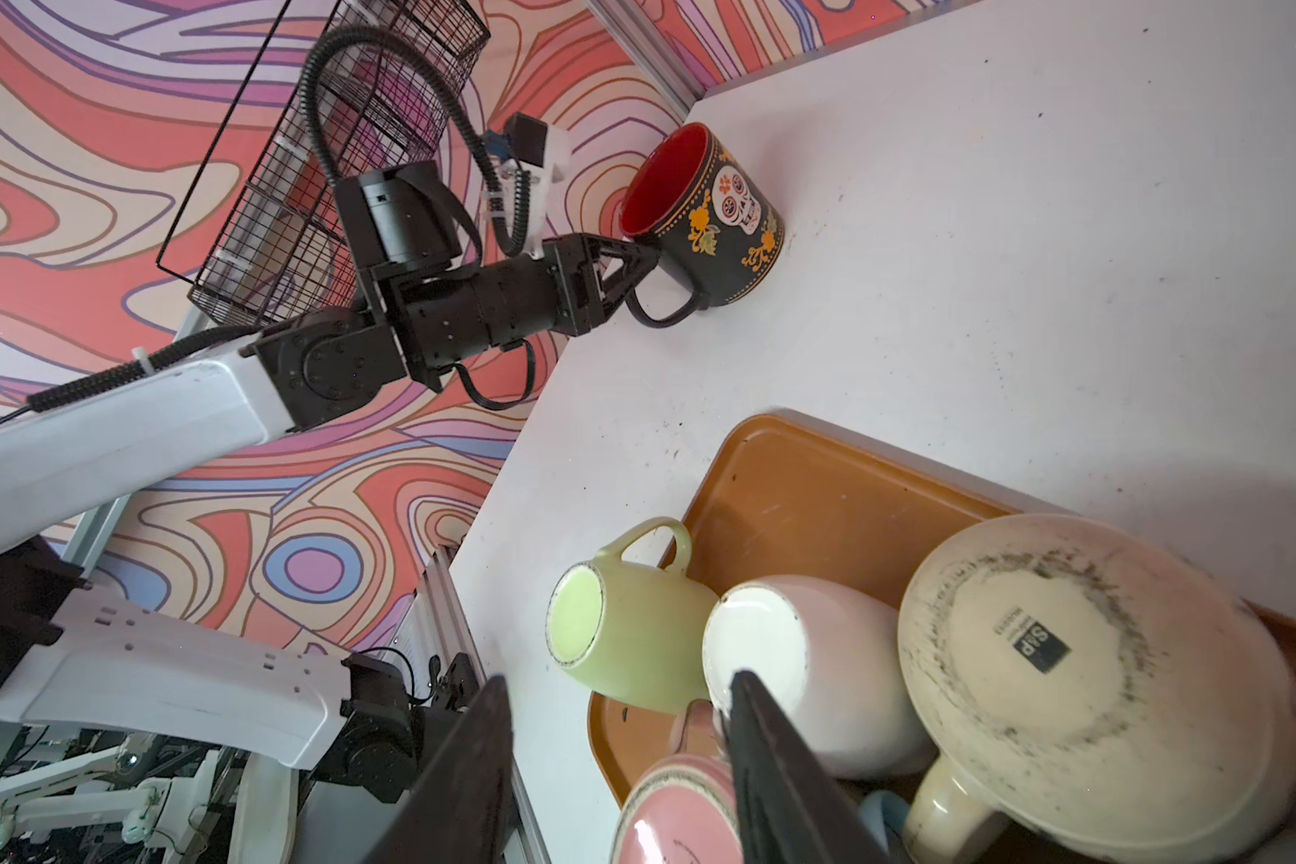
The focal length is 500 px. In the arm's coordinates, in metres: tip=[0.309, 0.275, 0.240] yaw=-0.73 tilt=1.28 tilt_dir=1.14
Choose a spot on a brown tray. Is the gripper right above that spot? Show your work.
Brown tray: at (787, 503)
Going straight down, the gripper lands at: (931, 785)
Offset right in the image ~ -0.056 m
Offset up in the image ~ 0.157 m
Image right, in the arm's axes = (cos(yaw), sin(yaw)) = (cos(-0.73), sin(-0.73)) = (0.745, -0.667)
Image up, in the arm's axes = (-sin(yaw), cos(yaw)) = (0.667, 0.745)
Move = offset right * image right + offset up * image up = -0.056 * (0.745, -0.667) + 0.157 * (0.667, 0.745) = (0.063, 0.154) m
New position = tip + move = (0.309, 0.275) + (0.063, 0.154) = (0.372, 0.429) m
Length of the move = sqrt(0.063**2 + 0.154**2) = 0.166 m
Lined up (within 0.02 m)? 0.166 >= 0.02, so no
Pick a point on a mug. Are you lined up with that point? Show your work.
Mug: at (627, 613)
Going straight down, the gripper lands at: (931, 785)
Offset right in the image ~ -0.133 m
Offset up in the image ~ 0.085 m
Image right, in the arm's axes = (cos(yaw), sin(yaw)) = (cos(-0.73), sin(-0.73)) = (0.745, -0.667)
Image up, in the arm's axes = (-sin(yaw), cos(yaw)) = (0.667, 0.745)
Move = offset right * image right + offset up * image up = -0.133 * (0.745, -0.667) + 0.085 * (0.667, 0.745) = (-0.042, 0.152) m
New position = tip + move = (0.309, 0.275) + (-0.042, 0.152) = (0.267, 0.427) m
Length of the move = sqrt((-0.042)**2 + 0.152**2) = 0.158 m
Lined up (within 0.02 m)? 0.158 >= 0.02, so no
